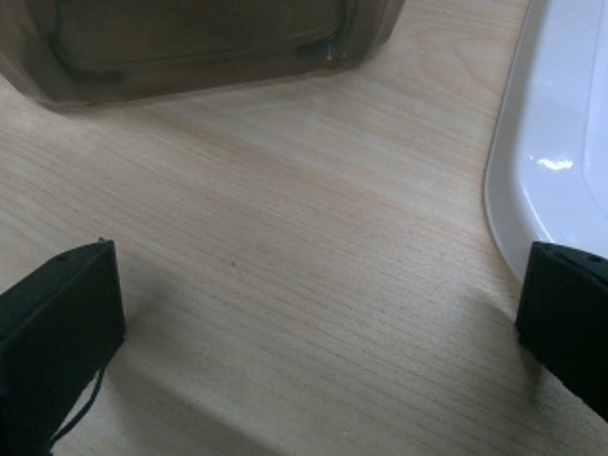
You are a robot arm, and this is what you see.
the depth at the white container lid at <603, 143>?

122 millimetres

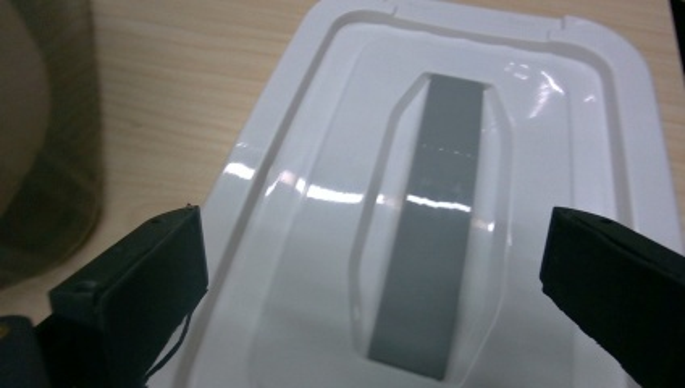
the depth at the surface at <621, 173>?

149 millimetres

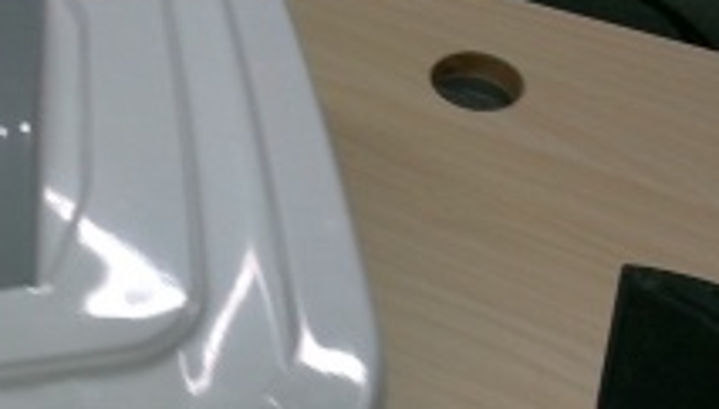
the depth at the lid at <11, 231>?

162 millimetres

